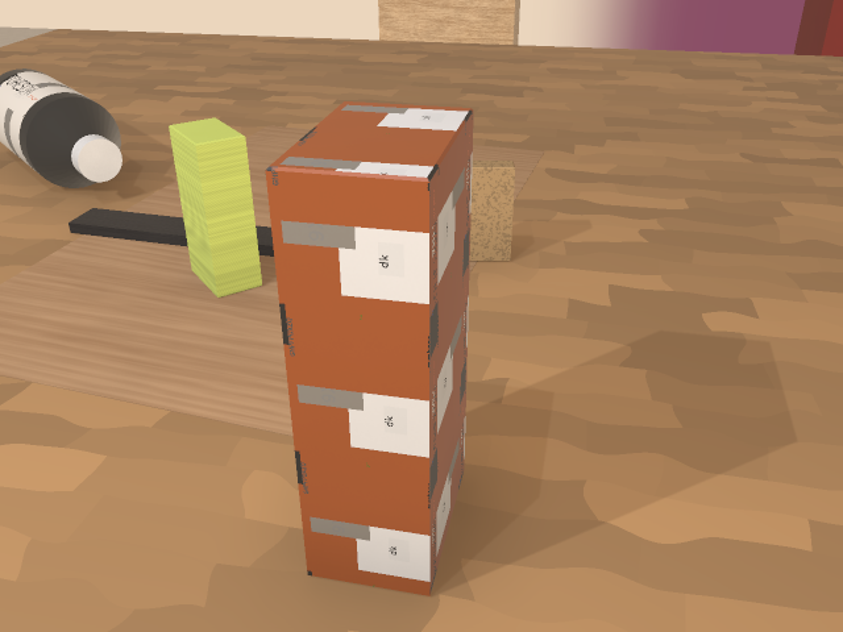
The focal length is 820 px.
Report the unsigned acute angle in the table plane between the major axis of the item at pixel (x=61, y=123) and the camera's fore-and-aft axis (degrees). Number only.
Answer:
39
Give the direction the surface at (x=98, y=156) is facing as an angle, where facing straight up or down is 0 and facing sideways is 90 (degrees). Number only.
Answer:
90
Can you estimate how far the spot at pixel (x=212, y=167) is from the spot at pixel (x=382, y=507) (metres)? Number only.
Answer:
0.234
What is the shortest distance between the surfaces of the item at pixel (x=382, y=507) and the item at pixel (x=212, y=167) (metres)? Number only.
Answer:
0.162
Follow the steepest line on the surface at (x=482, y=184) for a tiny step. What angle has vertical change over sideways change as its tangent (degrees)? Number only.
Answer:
90
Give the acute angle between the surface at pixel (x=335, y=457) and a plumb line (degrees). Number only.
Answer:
0
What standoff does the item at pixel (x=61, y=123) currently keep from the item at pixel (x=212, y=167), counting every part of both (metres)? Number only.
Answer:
0.134
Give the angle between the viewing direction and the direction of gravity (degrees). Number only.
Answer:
60
